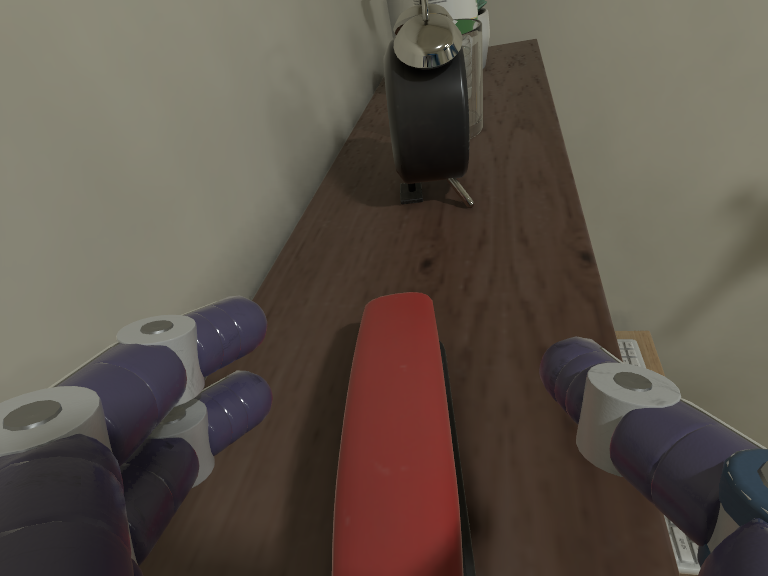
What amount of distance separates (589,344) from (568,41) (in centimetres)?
73.7

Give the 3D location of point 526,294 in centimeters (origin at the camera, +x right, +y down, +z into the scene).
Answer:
(8.1, 0.4, 25.7)

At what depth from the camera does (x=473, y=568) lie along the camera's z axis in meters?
0.152

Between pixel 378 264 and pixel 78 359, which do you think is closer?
pixel 78 359

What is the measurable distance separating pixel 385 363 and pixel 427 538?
0.210 ft

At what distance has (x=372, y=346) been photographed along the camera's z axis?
177mm

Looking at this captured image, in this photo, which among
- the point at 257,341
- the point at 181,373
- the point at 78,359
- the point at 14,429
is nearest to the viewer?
the point at 14,429

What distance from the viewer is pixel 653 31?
0.668 m

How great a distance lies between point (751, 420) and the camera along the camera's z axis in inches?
46.20

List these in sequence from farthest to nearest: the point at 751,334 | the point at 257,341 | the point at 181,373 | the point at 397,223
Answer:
the point at 751,334
the point at 397,223
the point at 257,341
the point at 181,373

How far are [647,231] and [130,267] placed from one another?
92.5 centimetres

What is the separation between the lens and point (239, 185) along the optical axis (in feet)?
0.984

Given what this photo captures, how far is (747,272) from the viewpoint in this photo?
898 millimetres

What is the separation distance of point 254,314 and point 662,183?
0.899m

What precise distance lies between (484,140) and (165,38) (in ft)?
0.923

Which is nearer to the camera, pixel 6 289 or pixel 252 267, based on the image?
pixel 6 289

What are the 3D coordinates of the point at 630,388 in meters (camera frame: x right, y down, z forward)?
(0.053, 0.021, 0.097)

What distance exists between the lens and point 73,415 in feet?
0.226

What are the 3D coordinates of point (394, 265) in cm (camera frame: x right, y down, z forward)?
(0.7, -1.5, 30.3)

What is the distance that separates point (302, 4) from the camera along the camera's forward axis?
1.325ft

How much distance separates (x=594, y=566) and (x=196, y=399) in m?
0.140

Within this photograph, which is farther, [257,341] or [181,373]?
[257,341]

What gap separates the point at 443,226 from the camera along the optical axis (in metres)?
0.327
